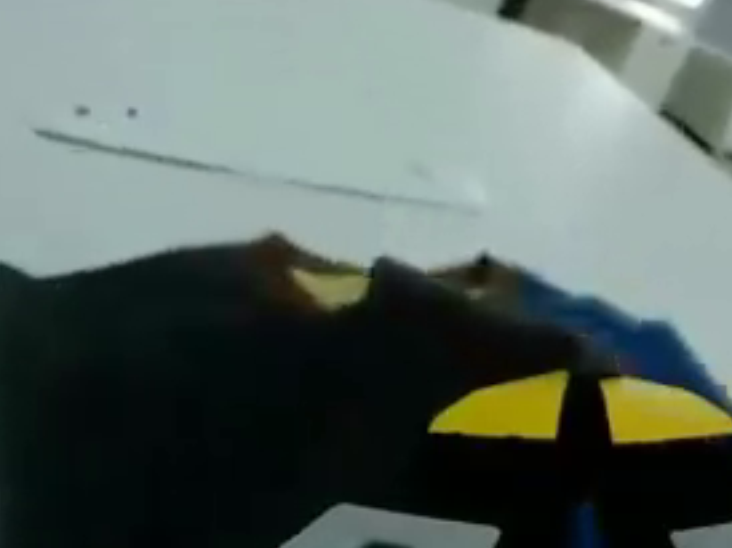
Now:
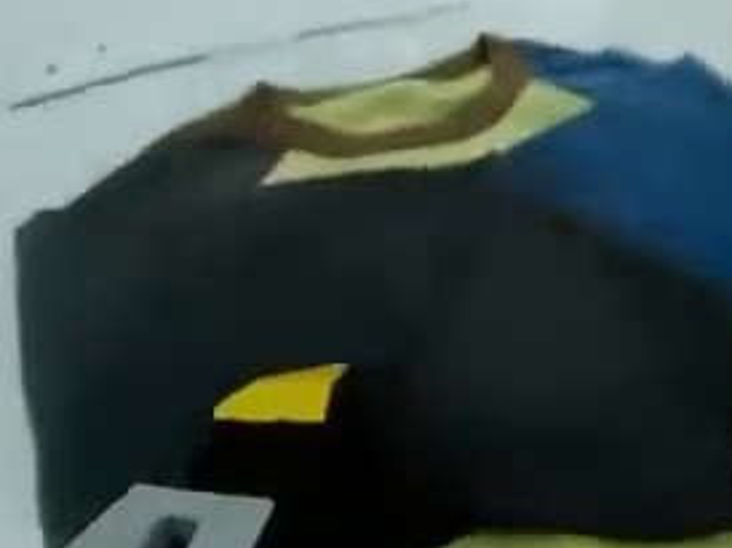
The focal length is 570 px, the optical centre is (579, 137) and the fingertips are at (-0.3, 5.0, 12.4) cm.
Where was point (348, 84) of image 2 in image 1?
[348, 263]
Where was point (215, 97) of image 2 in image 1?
[222, 226]
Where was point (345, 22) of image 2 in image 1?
[361, 189]
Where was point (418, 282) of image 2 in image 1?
[367, 499]
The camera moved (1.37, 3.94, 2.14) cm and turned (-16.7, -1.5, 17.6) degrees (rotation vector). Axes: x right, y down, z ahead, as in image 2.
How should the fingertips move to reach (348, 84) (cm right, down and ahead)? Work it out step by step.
Match in image 1: (348, 263)
Lens distortion: too large to triangulate
Estimated depth ≈ 24.7 cm
Right of the camera ≈ -10.7 cm
Down from the camera ≈ -2.5 cm
From the fingertips = (right, down, depth) - fingertips = (-10.7, -2.5, 24.7) - (-0.3, 5.0, 12.4) = (-10.4, -7.5, 12.3) cm
Would closing now pinch that exact spot? no
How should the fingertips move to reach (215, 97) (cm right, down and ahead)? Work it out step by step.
Match in image 1: (222, 226)
Lens distortion: too large to triangulate
Estimated depth ≈ 22.1 cm
Right of the camera ≈ -16.7 cm
Down from the camera ≈ -1.8 cm
From the fingertips = (right, down, depth) - fingertips = (-16.7, -1.8, 22.1) - (-0.3, 5.0, 12.4) = (-16.4, -6.8, 9.7) cm
Would closing now pinch that exact spot? no
